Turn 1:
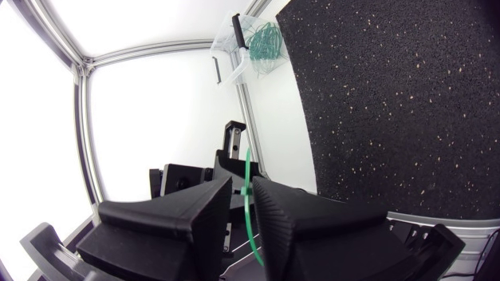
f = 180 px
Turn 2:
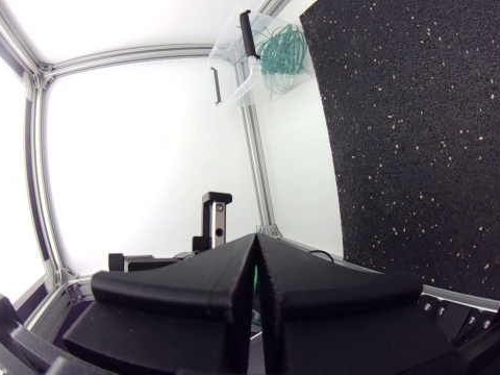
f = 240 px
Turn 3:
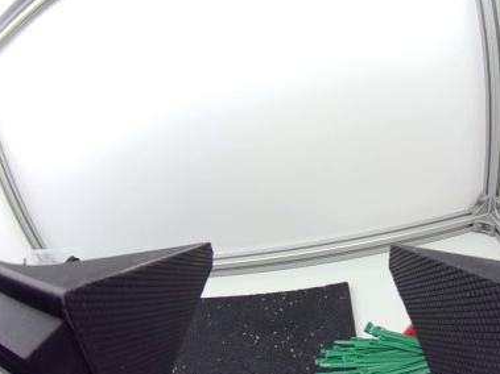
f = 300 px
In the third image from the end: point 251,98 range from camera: 81.4 cm.
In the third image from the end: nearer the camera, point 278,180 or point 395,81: Point 395,81.
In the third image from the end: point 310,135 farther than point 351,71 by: 17.7 cm.
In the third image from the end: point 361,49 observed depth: 28.9 cm.
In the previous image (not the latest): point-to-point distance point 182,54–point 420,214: 82.0 cm.
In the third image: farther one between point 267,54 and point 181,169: Point 181,169.
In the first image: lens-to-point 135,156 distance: 64.9 cm.
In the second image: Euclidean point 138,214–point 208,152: 30.9 cm.
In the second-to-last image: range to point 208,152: 77.7 cm.
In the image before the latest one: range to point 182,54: 70.6 cm.
